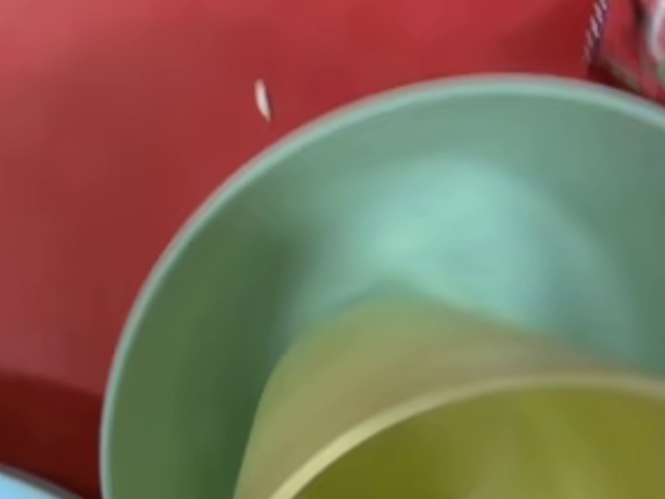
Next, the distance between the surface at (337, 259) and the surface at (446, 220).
Roughly 23 millimeters.
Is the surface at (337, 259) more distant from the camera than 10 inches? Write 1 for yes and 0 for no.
0
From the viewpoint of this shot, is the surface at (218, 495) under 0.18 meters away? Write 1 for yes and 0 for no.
1
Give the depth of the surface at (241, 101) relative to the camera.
Roughly 157 millimeters.
